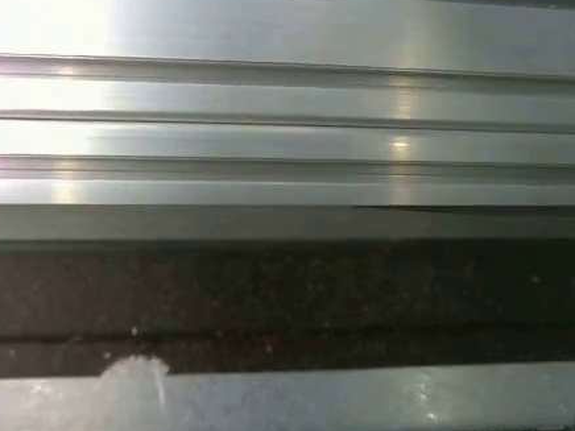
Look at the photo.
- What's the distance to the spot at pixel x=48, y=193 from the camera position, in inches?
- ~8.9 in.
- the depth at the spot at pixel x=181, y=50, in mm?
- ~222 mm.
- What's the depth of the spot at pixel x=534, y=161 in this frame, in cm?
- ~26.3 cm.
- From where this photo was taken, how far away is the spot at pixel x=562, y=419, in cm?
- ~5.8 cm.
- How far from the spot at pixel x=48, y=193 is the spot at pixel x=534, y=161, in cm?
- ~23.2 cm.
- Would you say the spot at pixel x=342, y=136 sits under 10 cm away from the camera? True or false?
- False.
